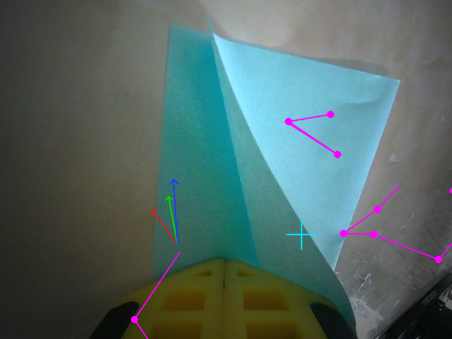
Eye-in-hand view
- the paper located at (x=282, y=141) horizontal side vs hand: Right.
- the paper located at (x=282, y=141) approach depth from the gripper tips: 1.4 cm.
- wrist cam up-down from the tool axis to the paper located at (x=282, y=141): 4.2 cm up.
